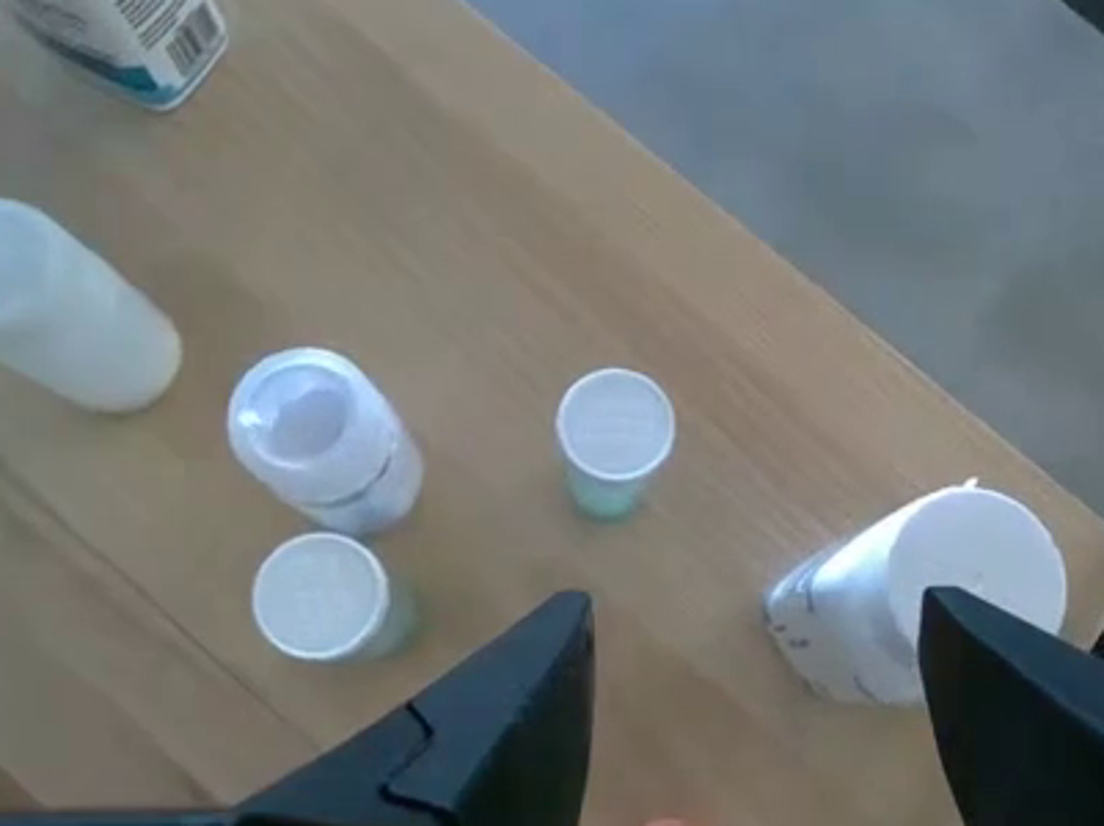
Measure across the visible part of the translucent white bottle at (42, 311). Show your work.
Actual size ≈ 3.3 cm
Opposite edges: (7, 365), (85, 248)
Size in pixels = √((85 − 7)² + (365 − 248)²) = 141 px
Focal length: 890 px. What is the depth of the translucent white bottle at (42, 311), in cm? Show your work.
Distance from the camera = focal length × actual size / size in pixels = 890 × 3.3 / 141 = 20.8 cm
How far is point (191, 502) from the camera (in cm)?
24.2
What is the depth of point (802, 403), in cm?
27.4
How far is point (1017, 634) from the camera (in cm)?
8.9
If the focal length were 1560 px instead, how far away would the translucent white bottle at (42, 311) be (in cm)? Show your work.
Distance from the camera = focal length × actual size / size in pixels = 1560 × 3.3 / 141 = 36.5 cm
